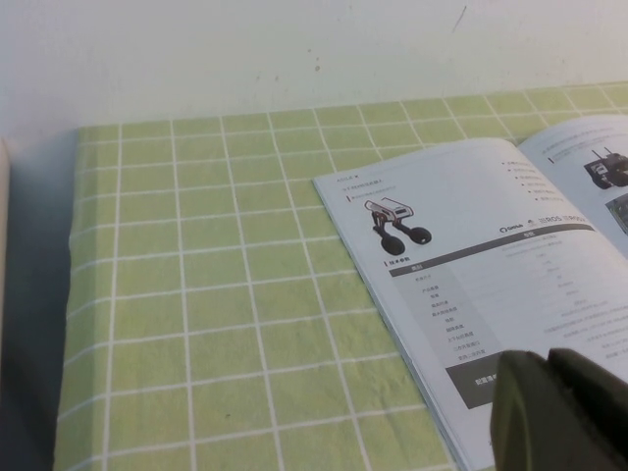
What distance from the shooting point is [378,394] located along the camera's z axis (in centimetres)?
37.8

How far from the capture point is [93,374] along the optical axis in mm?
376

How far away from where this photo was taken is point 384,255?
1.541 ft

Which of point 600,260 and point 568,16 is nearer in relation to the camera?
point 600,260

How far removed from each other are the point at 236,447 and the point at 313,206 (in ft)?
0.76

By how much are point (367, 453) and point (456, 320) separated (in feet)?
0.41

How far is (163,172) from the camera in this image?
535mm

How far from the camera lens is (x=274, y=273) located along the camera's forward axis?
45.1 cm

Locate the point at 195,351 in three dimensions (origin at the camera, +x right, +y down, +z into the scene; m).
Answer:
(-0.076, 0.072, 0.392)

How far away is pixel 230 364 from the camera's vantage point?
1.269ft

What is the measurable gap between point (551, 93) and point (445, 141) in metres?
0.18

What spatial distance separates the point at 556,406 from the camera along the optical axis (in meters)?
0.09

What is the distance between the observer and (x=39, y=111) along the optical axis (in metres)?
0.56

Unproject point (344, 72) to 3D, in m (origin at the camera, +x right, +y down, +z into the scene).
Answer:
(0.036, -0.178, 0.618)

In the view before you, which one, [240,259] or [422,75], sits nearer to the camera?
[240,259]

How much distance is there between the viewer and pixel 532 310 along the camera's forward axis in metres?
0.43

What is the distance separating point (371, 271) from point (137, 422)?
0.20 metres

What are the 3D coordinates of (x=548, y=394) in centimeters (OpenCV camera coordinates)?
(3.6, 2.3, 9.1)

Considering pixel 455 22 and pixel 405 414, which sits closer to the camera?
pixel 405 414

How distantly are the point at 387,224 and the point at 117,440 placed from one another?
0.875 ft

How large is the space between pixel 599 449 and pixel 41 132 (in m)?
0.60
